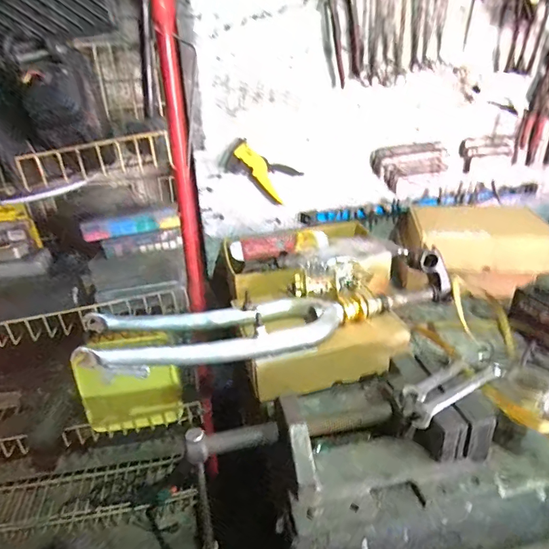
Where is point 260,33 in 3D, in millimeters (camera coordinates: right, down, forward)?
(-28, -477, 857)

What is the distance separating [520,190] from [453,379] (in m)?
0.76

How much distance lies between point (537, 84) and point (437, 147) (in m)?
0.26

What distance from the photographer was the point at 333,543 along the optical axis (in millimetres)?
496

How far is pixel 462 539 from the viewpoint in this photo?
0.53 meters

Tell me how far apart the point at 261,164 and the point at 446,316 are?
506mm

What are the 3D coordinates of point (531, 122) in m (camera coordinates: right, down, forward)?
(0.618, -0.366, 1.042)

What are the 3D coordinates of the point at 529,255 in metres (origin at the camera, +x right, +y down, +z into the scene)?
(0.513, -0.038, 0.874)

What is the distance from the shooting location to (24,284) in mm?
864

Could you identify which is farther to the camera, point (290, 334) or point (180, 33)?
point (180, 33)

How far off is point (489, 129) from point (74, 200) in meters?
0.97

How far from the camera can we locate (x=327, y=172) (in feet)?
3.30

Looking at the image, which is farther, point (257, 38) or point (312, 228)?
point (312, 228)

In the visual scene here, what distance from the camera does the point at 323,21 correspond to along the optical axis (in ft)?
2.86

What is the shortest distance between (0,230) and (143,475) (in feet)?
2.32

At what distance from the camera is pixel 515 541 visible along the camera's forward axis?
0.54m

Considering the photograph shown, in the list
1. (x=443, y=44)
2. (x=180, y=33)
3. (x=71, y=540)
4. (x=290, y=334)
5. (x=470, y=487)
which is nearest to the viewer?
(x=470, y=487)

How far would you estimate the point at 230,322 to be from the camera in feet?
2.49

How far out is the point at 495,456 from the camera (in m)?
0.59

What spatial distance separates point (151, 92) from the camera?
84.3 centimetres

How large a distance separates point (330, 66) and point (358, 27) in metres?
0.09

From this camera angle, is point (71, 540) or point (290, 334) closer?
point (290, 334)

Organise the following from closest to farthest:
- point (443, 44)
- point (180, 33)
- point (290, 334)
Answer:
1. point (290, 334)
2. point (180, 33)
3. point (443, 44)
